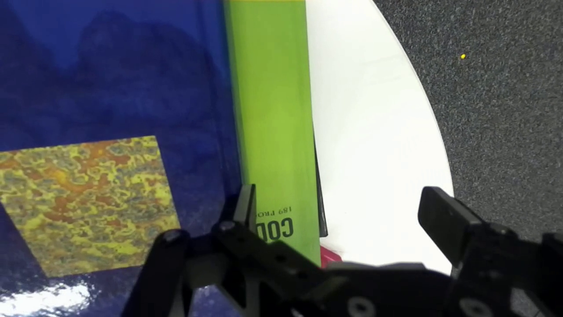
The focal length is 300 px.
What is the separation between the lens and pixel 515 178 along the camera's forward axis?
1.35m

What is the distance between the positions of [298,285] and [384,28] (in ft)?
0.76

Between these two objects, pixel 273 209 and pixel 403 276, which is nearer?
pixel 403 276

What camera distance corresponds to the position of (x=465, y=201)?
1369 mm

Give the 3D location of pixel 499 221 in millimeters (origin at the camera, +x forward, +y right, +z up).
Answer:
(1461, 1081, -308)

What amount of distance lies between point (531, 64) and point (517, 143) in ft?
1.10

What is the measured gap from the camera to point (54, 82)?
132 millimetres

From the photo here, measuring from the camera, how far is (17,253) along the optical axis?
0.15 m

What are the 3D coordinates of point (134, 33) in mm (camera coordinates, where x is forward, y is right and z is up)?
(132, -63, 55)

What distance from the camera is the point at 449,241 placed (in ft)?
0.43

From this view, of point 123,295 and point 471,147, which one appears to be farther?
point 471,147

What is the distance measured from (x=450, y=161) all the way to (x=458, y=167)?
0.179 ft

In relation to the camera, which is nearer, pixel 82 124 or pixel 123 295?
pixel 82 124

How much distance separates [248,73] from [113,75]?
0.214ft

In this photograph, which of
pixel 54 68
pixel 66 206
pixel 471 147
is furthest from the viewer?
pixel 471 147

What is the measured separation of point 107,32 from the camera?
0.13m

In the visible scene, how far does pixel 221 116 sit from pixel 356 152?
184 millimetres

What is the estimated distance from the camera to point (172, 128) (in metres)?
0.15

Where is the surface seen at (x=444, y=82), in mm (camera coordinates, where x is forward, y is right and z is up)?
(1082, 601, 270)

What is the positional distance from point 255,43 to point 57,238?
145 millimetres

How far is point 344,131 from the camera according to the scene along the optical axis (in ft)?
0.94

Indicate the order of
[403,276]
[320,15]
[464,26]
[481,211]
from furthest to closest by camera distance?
[481,211] → [464,26] → [320,15] → [403,276]

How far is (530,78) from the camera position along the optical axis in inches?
44.27
